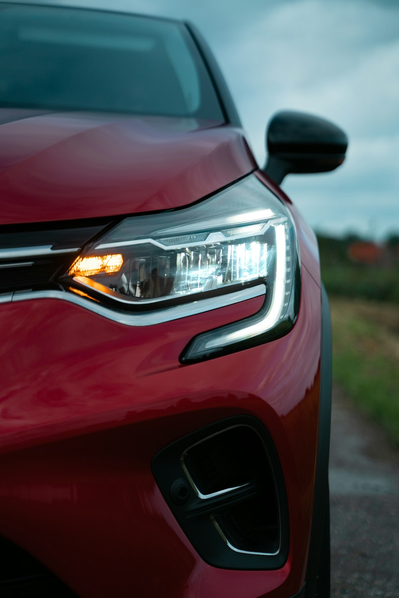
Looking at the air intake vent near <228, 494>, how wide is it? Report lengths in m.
Something like 0.228 m.
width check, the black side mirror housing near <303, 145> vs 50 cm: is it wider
no
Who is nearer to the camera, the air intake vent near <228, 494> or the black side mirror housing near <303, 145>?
The air intake vent, I think.
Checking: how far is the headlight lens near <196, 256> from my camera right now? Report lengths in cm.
That's 176.0 cm.
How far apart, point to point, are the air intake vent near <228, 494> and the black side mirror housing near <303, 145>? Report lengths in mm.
Around 1099 mm, point to point.
